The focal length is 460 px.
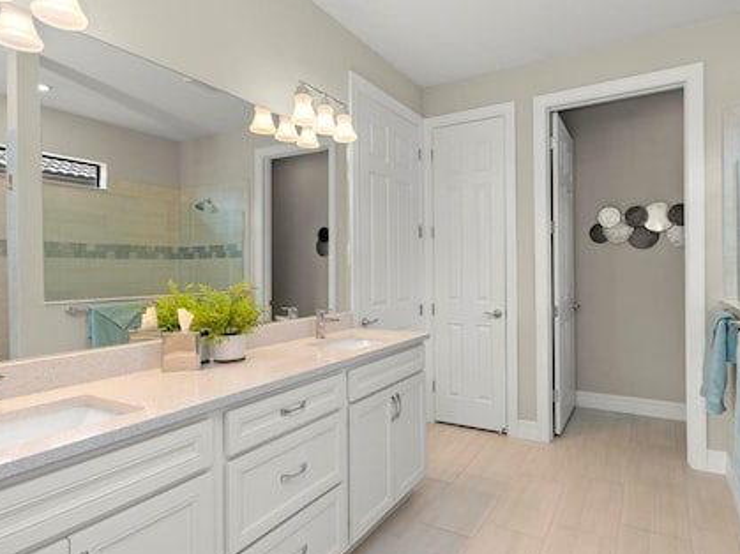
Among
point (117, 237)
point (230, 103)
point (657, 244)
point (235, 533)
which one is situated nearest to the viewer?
point (235, 533)

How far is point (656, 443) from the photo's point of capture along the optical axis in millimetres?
2996

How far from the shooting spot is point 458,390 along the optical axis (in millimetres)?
3471

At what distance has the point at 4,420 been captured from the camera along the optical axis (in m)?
1.26

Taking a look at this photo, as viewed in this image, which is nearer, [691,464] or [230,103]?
[230,103]

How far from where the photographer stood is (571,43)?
9.19 feet

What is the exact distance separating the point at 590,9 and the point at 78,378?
9.76ft

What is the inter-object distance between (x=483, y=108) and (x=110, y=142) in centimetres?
247

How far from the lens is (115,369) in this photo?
165 cm

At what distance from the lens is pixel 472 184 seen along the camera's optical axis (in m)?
3.34

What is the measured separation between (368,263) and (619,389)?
97.1 inches

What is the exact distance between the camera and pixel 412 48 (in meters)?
2.94

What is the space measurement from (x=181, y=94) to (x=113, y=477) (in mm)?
1420

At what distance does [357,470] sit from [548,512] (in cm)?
107

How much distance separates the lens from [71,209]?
1.58 m

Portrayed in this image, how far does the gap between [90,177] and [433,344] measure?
8.41ft

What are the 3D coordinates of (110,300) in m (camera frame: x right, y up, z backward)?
(-0.89, -0.08, -1.69)

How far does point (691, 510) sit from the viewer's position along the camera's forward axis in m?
2.18

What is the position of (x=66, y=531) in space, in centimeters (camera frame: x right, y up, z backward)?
(-63, -53, -104)

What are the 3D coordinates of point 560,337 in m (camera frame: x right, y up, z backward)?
(1.41, -0.44, -3.22)

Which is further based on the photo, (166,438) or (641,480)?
(641,480)

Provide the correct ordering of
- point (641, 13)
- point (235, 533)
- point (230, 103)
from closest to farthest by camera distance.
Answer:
point (235, 533)
point (230, 103)
point (641, 13)

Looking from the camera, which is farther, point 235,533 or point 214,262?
point 214,262
